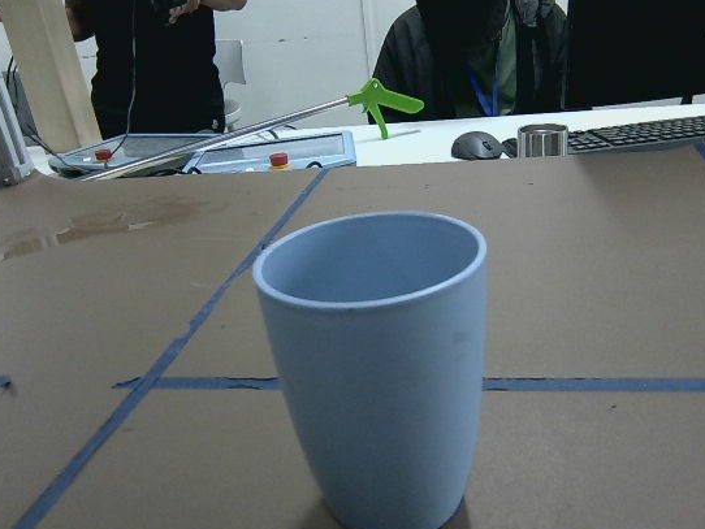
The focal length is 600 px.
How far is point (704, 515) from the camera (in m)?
0.222
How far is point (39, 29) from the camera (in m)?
1.292
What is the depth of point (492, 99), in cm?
148.5
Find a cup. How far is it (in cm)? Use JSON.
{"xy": [411, 347], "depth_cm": 17.4}
